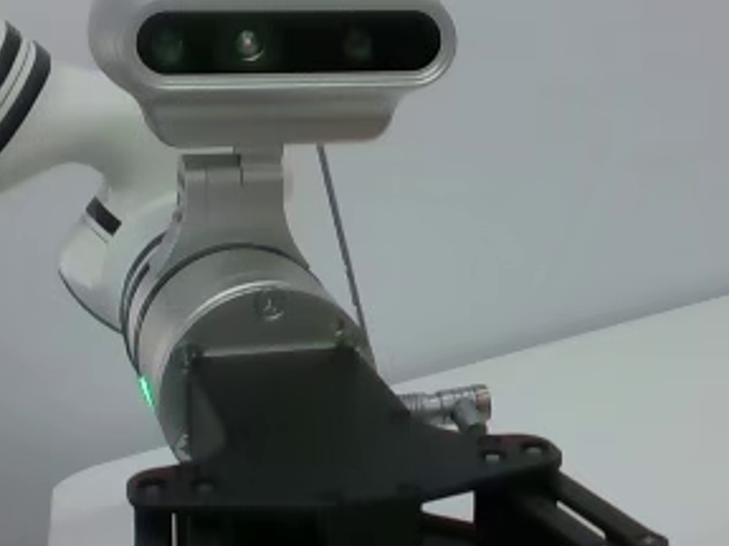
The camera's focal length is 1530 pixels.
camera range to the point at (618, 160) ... 90.3 cm
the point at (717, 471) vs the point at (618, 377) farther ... the point at (618, 377)
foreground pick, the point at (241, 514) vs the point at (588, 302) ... the point at (241, 514)
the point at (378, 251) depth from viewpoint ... 88.7 cm
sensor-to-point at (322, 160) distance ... 87.5 cm
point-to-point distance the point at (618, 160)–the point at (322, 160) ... 17.7 cm
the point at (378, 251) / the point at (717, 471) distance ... 30.1 cm
